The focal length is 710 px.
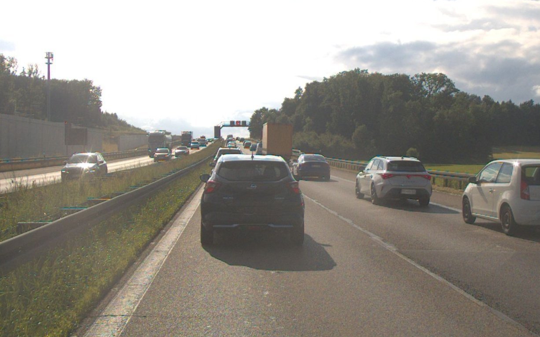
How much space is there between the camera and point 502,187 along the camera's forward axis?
1463cm

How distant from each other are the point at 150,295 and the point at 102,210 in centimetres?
332

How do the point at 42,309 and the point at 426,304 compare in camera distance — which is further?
the point at 426,304

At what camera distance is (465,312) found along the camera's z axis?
7231 mm

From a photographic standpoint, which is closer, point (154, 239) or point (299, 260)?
point (299, 260)

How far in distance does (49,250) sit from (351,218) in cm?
1045

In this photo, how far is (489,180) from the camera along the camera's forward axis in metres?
15.7

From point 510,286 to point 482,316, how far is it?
1715 mm

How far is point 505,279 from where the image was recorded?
8.86 m

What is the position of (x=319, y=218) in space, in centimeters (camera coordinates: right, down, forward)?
(118, 112, 1693)

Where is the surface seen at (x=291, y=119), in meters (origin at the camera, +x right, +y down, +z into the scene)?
(2.13, -4.64, 70.66)

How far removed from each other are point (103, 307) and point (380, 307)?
276 centimetres

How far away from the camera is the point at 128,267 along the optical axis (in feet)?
31.0

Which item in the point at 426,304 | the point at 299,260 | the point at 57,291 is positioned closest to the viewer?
the point at 57,291

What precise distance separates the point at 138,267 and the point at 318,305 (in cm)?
329

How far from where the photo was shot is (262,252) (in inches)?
434

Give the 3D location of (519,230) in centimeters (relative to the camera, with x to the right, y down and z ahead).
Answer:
(487, 115, 1393)

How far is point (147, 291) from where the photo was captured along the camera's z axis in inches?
309

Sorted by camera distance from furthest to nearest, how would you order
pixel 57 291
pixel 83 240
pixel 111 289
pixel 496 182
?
pixel 496 182 → pixel 83 240 → pixel 111 289 → pixel 57 291

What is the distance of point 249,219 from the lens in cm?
1132

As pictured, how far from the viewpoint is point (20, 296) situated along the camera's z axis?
6023 mm

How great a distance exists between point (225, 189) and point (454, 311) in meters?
5.13

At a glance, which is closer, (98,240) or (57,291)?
(57,291)
